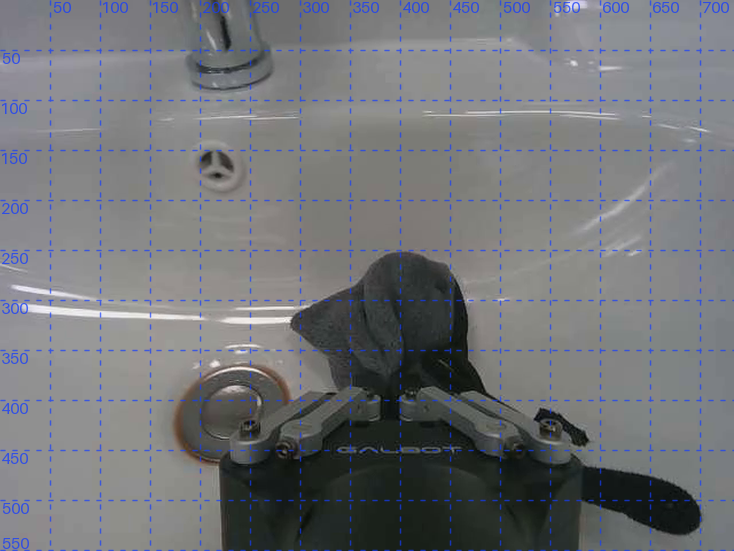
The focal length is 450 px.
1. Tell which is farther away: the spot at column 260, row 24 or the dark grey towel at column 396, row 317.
The spot at column 260, row 24.
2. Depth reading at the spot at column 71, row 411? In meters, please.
0.249 m.
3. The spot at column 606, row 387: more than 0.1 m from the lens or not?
Yes.
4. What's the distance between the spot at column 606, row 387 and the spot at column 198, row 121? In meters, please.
0.251 m.
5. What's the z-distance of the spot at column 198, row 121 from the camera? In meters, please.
0.234 m.
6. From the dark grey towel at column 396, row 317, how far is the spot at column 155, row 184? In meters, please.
0.149 m.
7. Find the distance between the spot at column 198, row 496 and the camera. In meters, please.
0.220 m.
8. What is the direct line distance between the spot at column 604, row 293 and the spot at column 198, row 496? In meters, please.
0.237 m.
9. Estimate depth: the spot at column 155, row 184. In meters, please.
0.244 m.
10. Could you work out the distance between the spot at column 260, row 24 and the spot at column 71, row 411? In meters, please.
0.253 m.
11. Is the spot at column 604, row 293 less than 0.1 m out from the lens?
No.
